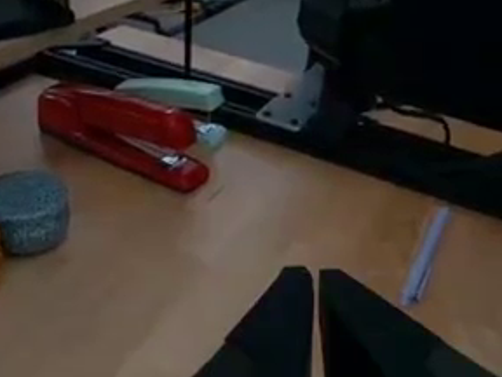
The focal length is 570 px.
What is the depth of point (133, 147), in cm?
52.0
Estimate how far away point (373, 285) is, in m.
0.43
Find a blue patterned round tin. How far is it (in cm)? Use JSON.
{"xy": [25, 196], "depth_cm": 40.7}
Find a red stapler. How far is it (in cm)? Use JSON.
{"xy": [129, 130], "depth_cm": 50.9}
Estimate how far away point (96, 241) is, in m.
0.44
